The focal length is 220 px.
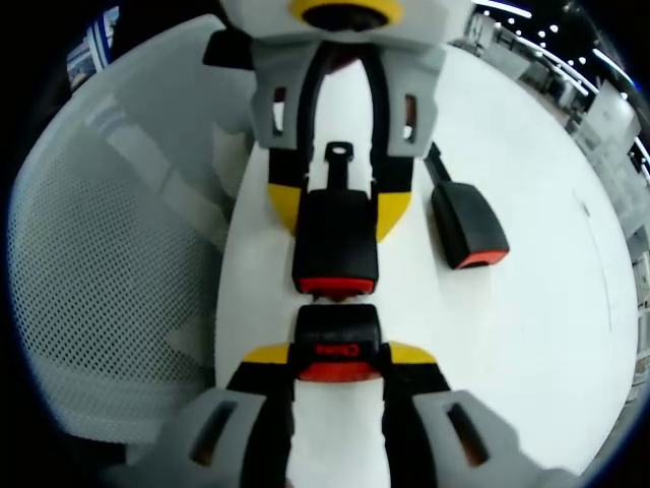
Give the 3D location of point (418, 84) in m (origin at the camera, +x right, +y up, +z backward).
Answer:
(0.041, 0.077, -0.073)

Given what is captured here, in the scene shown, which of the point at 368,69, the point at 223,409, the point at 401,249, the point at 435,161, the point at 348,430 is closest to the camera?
the point at 223,409

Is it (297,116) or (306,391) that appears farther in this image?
(306,391)

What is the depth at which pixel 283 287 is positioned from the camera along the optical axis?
145mm

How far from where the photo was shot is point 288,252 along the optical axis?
0.510ft

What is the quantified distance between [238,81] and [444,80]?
1.482 ft

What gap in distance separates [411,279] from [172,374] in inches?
7.32

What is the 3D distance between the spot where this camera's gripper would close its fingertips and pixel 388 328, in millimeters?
35

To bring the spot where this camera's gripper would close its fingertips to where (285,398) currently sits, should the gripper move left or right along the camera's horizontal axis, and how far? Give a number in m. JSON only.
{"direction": "left", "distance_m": 0.020}

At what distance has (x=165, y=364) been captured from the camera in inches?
3.81

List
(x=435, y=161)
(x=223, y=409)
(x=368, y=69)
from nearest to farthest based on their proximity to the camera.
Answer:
(x=223, y=409)
(x=368, y=69)
(x=435, y=161)

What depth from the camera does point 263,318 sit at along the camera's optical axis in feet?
0.444

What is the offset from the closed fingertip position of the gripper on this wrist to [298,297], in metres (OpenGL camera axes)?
(-0.027, 0.029, -0.016)

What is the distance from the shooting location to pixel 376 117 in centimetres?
9.8

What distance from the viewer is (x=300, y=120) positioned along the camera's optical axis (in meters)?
0.094

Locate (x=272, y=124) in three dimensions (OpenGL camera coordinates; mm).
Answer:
(-30, 64, -94)

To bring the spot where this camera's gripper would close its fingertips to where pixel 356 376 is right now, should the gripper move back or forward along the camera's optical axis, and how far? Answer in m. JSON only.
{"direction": "back", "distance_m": 0.025}

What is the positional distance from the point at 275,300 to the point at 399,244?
0.099 m

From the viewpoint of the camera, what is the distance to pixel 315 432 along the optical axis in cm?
10.2

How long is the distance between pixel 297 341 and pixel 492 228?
0.155m

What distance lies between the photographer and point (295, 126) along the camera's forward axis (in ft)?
0.307

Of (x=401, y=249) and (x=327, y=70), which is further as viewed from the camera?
(x=401, y=249)

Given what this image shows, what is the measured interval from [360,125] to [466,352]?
0.253m

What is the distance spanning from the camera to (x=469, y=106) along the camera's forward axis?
282 millimetres

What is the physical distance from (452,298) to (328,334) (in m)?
0.096

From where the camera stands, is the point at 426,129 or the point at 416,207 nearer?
the point at 426,129

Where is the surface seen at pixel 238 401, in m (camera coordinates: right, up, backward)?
(-0.030, -0.049, -0.052)
